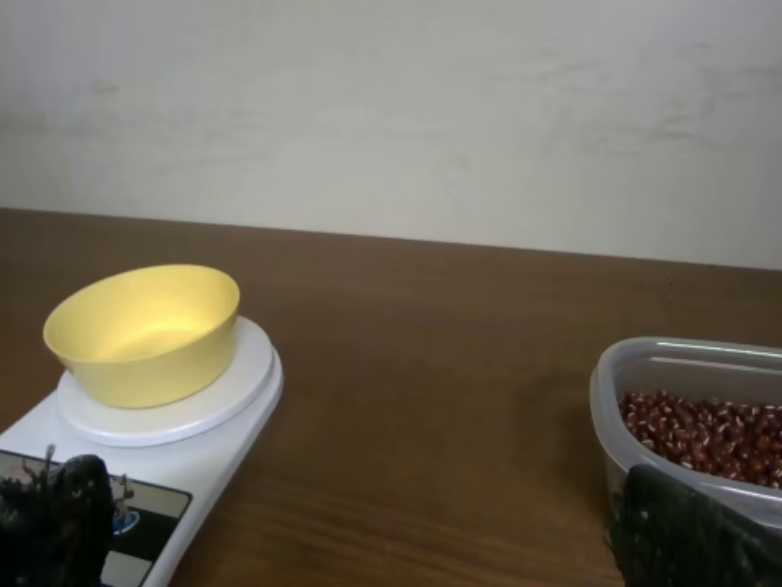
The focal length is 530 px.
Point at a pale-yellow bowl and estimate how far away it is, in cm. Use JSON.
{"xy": [138, 333], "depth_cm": 38.8}
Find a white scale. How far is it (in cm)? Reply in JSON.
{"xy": [161, 443], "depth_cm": 31.4}
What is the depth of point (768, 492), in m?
0.21
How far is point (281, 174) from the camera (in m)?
0.65
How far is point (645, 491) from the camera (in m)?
0.09
